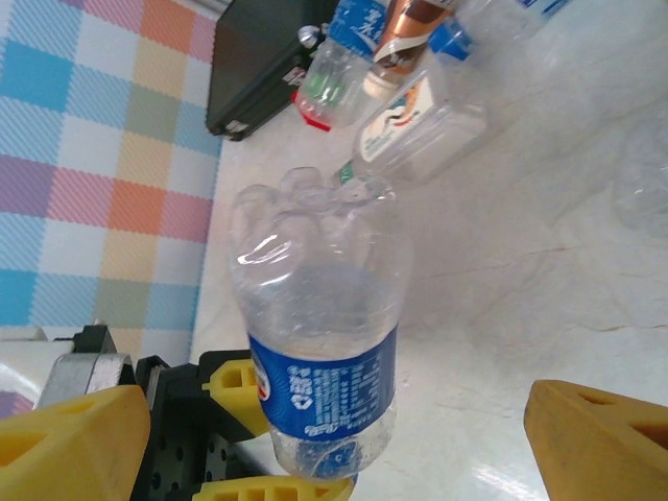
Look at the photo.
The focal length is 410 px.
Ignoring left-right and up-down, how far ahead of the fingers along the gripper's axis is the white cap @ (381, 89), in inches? about 13.4in
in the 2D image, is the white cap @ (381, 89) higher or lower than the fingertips higher
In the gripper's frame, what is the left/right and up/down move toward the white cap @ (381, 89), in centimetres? right 4.5cm, up 4.0cm
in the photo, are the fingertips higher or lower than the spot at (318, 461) higher
